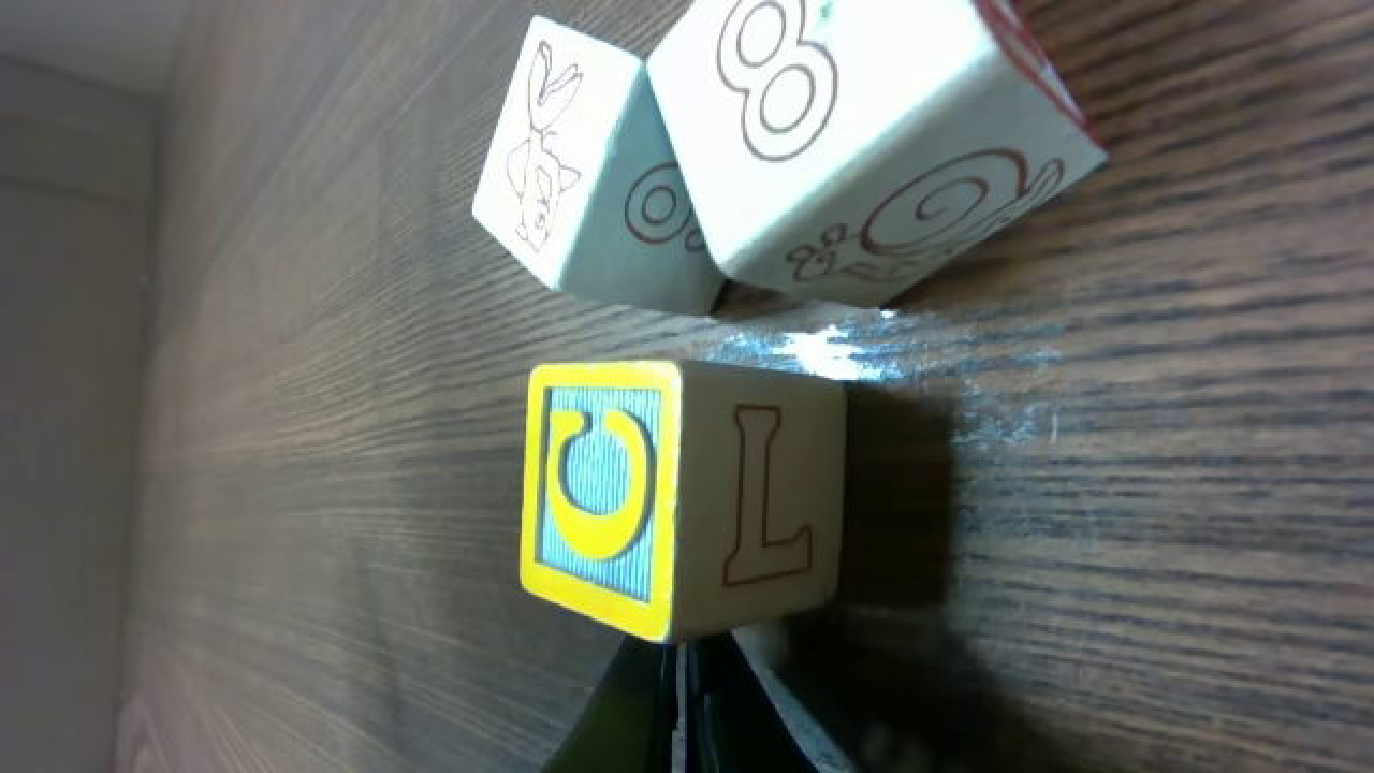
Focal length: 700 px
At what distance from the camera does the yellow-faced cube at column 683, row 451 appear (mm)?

about 70 mm

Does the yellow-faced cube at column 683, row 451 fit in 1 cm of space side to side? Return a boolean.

false

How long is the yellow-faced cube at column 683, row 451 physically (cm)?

about 4.0 cm

